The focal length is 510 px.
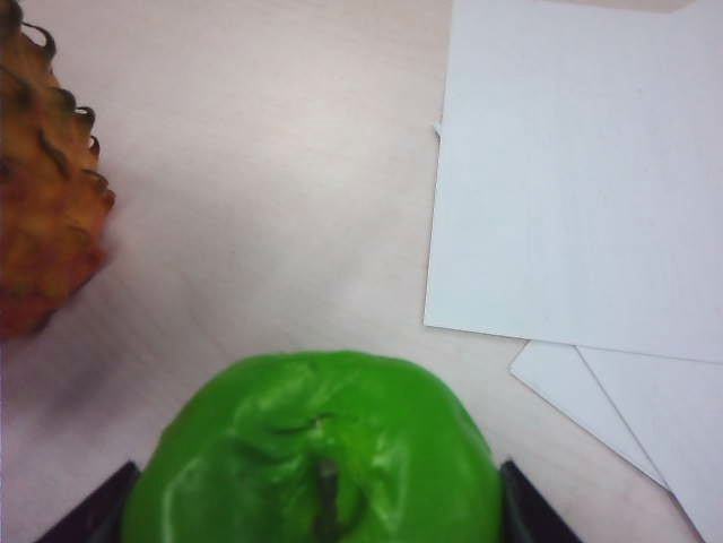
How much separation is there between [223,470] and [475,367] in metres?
0.11

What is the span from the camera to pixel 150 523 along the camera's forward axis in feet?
0.25

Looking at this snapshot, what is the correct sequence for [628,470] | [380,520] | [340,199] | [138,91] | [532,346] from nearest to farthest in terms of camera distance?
[380,520]
[628,470]
[532,346]
[340,199]
[138,91]

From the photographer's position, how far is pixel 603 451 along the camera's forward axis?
15.9 centimetres

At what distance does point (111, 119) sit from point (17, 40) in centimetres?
10.8

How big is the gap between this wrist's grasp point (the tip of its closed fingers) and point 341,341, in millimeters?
83

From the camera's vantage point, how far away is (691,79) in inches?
10.12

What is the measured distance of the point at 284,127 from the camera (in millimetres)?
234

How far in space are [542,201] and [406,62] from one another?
4.12 inches

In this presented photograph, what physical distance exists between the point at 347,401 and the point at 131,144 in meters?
0.18

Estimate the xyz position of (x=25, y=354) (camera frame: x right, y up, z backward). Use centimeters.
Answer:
(-11.5, -2.8, -17.3)

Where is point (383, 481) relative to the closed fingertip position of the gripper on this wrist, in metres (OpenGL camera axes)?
(0.011, 0.003, 0.012)

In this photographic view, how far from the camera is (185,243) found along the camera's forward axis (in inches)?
7.81

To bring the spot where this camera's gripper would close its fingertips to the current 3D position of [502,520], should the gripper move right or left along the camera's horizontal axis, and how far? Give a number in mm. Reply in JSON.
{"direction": "right", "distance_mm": 33}

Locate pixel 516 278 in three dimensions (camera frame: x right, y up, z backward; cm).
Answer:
(5.6, -0.3, -19.2)

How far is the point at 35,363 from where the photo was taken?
172 millimetres

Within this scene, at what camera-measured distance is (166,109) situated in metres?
0.24

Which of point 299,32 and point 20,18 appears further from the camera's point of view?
point 299,32

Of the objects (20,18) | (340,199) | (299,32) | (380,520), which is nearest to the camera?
(380,520)

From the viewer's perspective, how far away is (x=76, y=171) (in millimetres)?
156

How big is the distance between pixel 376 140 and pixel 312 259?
6.9cm

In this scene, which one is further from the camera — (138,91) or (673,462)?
(138,91)

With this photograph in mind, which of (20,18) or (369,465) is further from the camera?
(20,18)

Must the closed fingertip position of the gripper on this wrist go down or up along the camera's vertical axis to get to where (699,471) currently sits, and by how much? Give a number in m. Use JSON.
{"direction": "down", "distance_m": 0.024}

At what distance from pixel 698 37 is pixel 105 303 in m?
0.32

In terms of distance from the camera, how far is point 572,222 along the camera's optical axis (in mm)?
207

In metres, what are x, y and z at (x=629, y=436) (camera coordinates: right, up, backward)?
(0.082, -0.052, -0.161)
